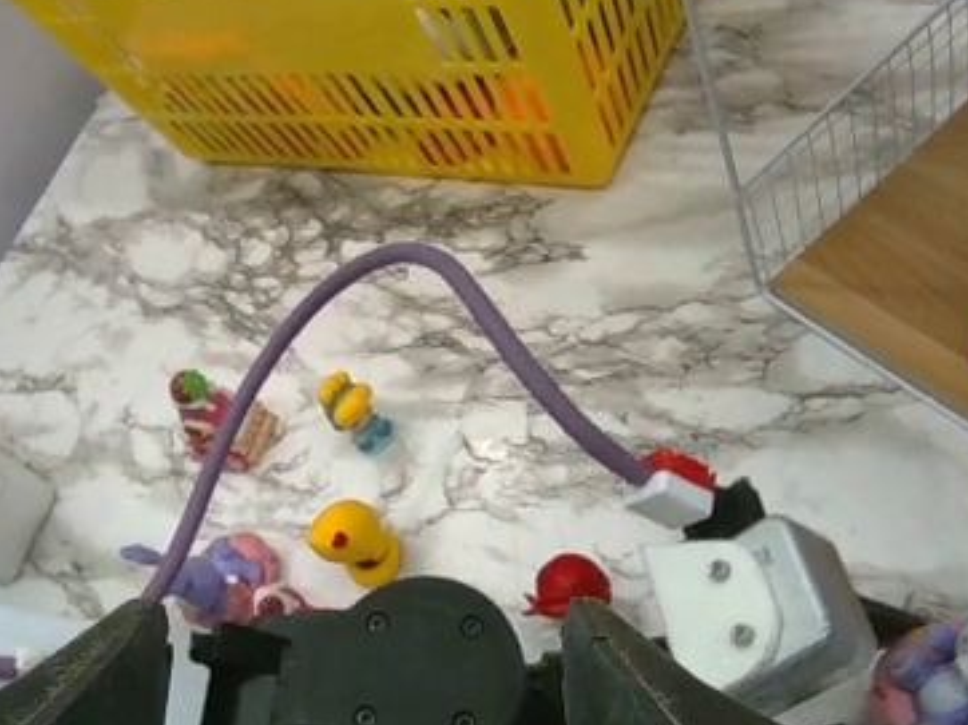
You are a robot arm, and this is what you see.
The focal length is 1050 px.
What lateral correction lines the TCP up with the small duck located at (354,405)? Measure in mm. Answer in JSON. Count left as positive. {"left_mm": 20}
In the photo, does the yellow duck located at (354,541) appear to the left of the hand? Answer in JSON. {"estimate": true}
how much further forward from the gripper tips to the yellow duck located at (354,541)
Measure in mm. Answer in JSON. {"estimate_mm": 247}
